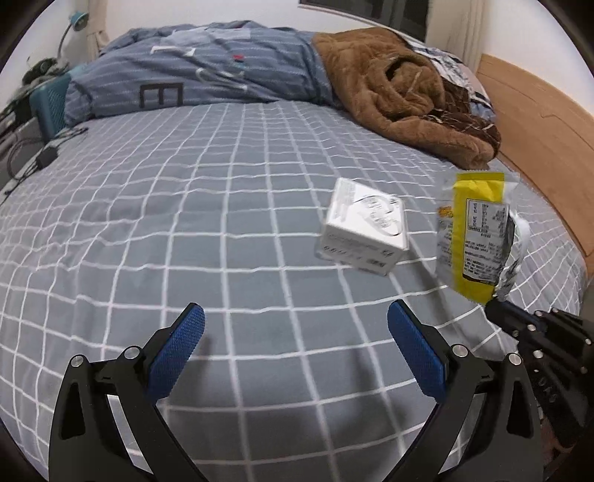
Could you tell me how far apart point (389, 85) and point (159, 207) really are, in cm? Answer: 63.8
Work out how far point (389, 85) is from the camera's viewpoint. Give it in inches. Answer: 19.2
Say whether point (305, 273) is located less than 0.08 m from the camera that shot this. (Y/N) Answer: N
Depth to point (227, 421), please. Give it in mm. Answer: 103
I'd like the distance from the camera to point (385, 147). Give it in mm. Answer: 462
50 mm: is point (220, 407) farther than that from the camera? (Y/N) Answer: Y
